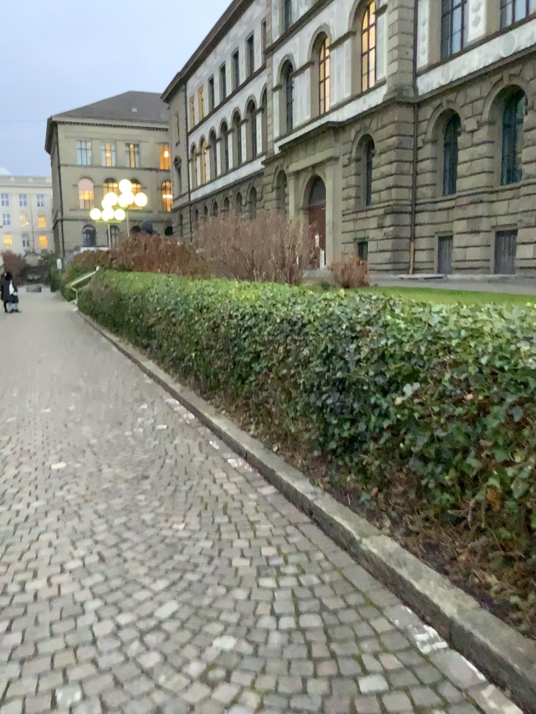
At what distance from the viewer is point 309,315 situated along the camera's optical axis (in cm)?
461

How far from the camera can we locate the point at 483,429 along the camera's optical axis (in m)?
2.66

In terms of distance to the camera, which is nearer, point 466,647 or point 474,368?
point 466,647

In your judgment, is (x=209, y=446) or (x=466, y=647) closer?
(x=466, y=647)

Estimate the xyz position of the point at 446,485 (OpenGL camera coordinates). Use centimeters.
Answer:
(86, -65, -281)

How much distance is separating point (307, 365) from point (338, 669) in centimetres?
239

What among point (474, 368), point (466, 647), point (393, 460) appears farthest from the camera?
point (393, 460)

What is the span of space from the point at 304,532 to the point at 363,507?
1.20 feet

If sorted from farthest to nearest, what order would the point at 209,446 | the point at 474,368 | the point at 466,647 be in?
the point at 209,446
the point at 474,368
the point at 466,647

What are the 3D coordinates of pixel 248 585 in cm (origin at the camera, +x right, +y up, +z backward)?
(-8, -108, -269)

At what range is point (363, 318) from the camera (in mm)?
4016

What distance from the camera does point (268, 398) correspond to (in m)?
4.91

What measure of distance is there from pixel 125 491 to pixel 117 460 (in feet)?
2.18

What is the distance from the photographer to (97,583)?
2742mm

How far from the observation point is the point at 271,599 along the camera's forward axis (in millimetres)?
2584

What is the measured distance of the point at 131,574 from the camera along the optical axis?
111 inches

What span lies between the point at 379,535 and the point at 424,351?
3.24 feet

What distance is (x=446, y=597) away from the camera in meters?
2.45

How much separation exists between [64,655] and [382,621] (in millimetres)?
1248

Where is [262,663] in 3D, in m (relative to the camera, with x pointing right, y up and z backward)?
(-0.02, -1.16, -2.17)

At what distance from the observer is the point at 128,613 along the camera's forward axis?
8.17 feet

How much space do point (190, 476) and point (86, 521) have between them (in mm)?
874
